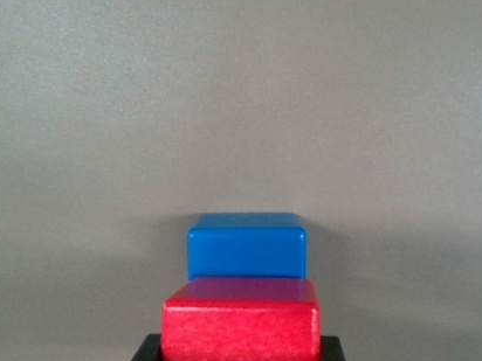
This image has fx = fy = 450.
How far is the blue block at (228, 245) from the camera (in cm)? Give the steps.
Real size ≈ 4.8 cm
Edge pixels: (187, 247), (305, 244)
Apparent size = √((305 − 187)² + (247 − 244)²) = 118 px
Distance = focal length × real size / apparent size = 450 × 4.8 / 118 = 18.3 cm
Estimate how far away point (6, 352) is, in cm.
23.5
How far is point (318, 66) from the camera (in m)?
0.226
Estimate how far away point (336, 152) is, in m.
0.232
